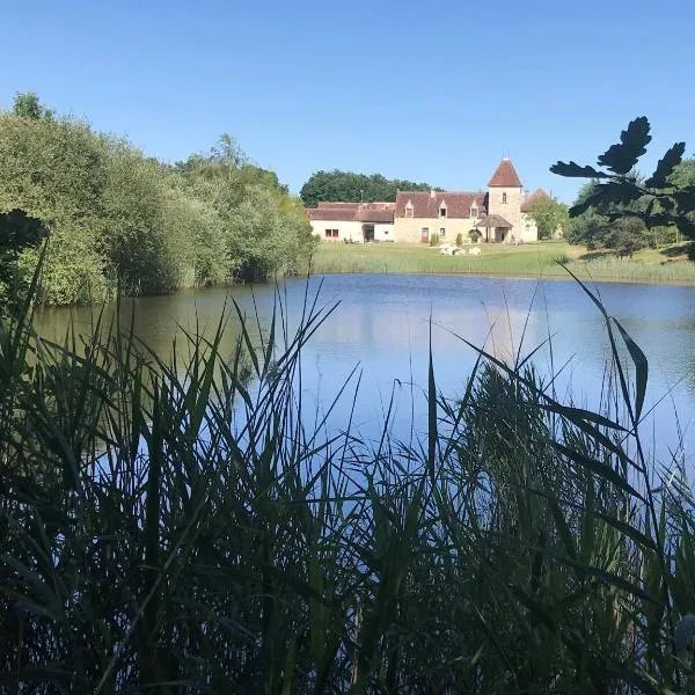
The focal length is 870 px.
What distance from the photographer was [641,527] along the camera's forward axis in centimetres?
304

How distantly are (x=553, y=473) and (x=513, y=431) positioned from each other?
37 cm

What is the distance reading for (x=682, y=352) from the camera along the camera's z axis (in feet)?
33.8

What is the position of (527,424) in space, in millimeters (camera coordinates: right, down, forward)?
(543, 232, 2623)

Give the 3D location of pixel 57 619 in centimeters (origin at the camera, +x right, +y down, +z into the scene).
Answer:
(-37, 34, 110)

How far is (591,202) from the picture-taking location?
131cm

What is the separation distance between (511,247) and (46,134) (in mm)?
29499

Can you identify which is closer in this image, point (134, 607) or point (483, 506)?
point (134, 607)

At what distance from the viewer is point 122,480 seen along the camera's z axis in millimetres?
1731

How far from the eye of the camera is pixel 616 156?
1285 millimetres

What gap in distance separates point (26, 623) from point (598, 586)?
1.03m

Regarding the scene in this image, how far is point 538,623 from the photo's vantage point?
1.42m

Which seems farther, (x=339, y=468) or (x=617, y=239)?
(x=617, y=239)

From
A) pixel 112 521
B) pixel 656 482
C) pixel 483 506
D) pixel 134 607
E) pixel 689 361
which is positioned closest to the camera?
pixel 134 607

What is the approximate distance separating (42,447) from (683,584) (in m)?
1.20

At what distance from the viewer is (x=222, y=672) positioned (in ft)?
4.81

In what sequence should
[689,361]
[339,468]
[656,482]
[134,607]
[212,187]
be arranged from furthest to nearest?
1. [212,187]
2. [689,361]
3. [656,482]
4. [339,468]
5. [134,607]

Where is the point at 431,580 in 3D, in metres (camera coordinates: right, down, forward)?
(0.18, 0.50, 1.87)

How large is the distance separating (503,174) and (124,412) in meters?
53.9

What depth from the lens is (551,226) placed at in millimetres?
45594

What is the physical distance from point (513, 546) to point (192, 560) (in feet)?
2.14

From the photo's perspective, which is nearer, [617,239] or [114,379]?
[114,379]

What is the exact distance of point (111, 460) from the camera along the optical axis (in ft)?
5.77
